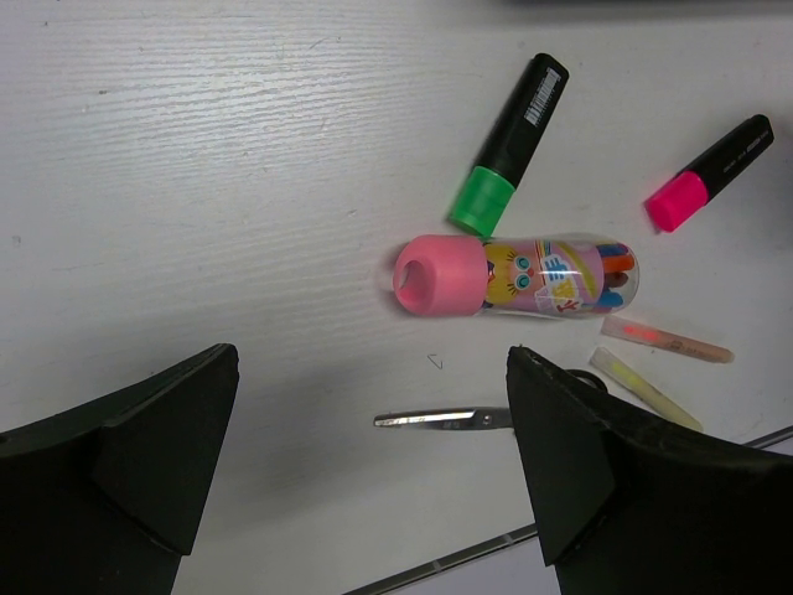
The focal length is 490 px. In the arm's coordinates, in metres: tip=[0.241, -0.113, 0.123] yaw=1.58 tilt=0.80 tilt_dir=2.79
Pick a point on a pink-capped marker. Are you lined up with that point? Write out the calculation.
Pink-capped marker: at (706, 176)
Going straight down, the gripper lands at: (304, 303)
Gap right in the image ≈ 0.254 m
Gap up in the image ≈ 0.073 m
Image right, in the arm's axes = (cos(yaw), sin(yaw)) = (cos(1.58), sin(1.58)) = (-0.009, 1.000)
Image up, in the arm's axes = (-sin(yaw), cos(yaw)) = (-1.000, -0.009)
Move = gap right · image right + gap up · image up = 0.254 · (-0.009, 1.000) + 0.073 · (-1.000, -0.009) = (-0.075, 0.253) m
Target = tip + move = (0.241, -0.113) + (-0.075, 0.253) = (0.166, 0.140) m
Distance to move = √((-0.075)² + 0.253²) = 0.264 m
Lined up (within 0.02 m)? 0.264 ≥ 0.02, so no
